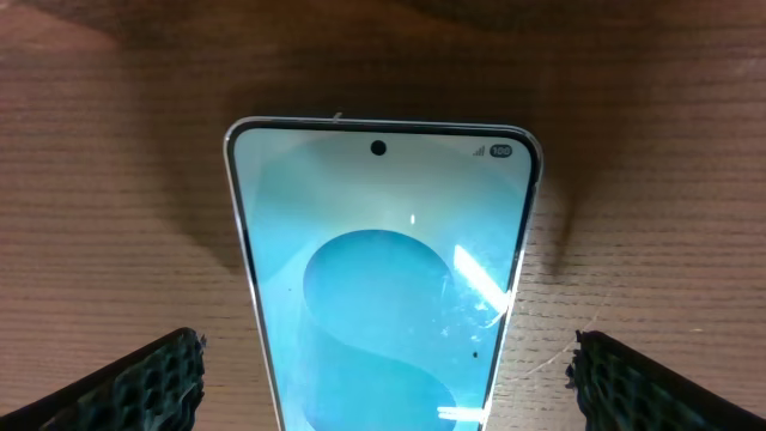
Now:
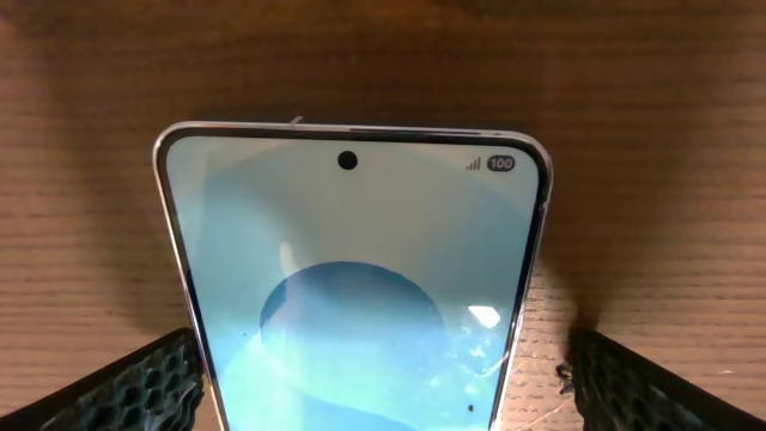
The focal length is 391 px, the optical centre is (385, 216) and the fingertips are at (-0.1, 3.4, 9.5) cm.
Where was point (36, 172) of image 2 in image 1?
[126, 156]
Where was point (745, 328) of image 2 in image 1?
[711, 292]
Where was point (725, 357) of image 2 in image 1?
[696, 317]
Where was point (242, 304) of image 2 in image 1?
[289, 265]
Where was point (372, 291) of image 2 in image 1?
[395, 254]
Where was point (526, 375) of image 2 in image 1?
[523, 330]
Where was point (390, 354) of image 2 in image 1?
[406, 306]
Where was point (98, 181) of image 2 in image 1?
[175, 163]
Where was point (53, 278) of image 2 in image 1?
[134, 242]
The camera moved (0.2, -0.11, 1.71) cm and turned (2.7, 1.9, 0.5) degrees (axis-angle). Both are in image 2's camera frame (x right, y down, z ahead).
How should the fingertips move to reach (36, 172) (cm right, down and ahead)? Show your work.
Same point in image 1: (126, 156)
Lens distortion: small
Without the rotation = (126, 156) rotated by (-2.7, -1.9, -0.5) degrees = (108, 176)
Disparity in x = 108 − 36 = 72 px
Pixels from centre = 108 − 385 = -277 px
Depth = (focal length × move right − pixels from centre × move ahead) / disparity = (391 × 0.2 − (-277) × 1.71) / 72 = (78.2 − (-473.67)) / 72 = 551.87 / 72 = 7.7 cm
Right of the camera ≈ -7.0 cm
Down from the camera ≈ -0.9 cm
Offset = (right, down, depth) − fingertips = (-7.0, -0.9, 7.7) − (-0.1, 3.4, 9.5) = (-6.9, -4.3, -1.8) cm
If I closed now, would that point be between the fingertips? no
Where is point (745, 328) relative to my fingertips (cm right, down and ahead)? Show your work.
Same point in image 1: (711, 292)
Lens distortion: small
Without the rotation = (711, 292) rotated by (-2.7, -1.9, -0.5) degrees = (693, 306)
Disparity in x = 693 − 745 = -52 px
Pixels from centre = 693 − 385 = 308 px
Depth = (focal length × move right − pixels from centre × move ahead) / disparity = (391 × 0.2 − 308 × 1.71) / (-52) = (78.2 − 526.68) / (-52) = -448.48 / (-52) = 8.6 cm
Right of the camera = (x − centre x) × depth / focal length = (745 − 385) × 8.6 / 391 = 7.9 cm
Down from the camera = (y − centre y) × depth / focal length = (328 − 216) × 8.6 / 391 = 2.5 cm
Offset = (right, down, depth) − fingertips = (7.9, 2.5, 8.6) − (-0.1, 3.4, 9.5) = (8.0, -0.9, -0.9) cm
If I closed now, would that point be between the fingertips? no
